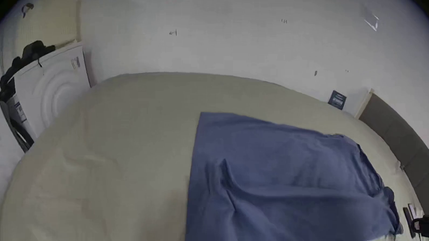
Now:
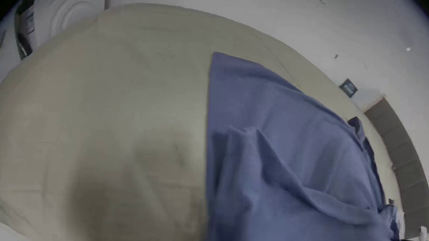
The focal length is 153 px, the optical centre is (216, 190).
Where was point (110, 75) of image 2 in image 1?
[101, 212]
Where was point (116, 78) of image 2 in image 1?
[106, 215]
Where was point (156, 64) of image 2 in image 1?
[134, 192]
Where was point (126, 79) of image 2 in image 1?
[114, 216]
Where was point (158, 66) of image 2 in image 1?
[136, 195]
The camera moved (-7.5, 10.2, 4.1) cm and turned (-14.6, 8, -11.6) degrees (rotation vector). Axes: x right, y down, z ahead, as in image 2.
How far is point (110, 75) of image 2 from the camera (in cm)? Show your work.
Same point in image 1: (101, 212)
Lens distortion: too large to triangulate
Depth by eye ≈ 13.7 cm
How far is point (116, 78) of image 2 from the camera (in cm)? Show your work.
Same point in image 1: (106, 215)
Lens distortion: too large to triangulate
Depth by eye ≈ 14.0 cm
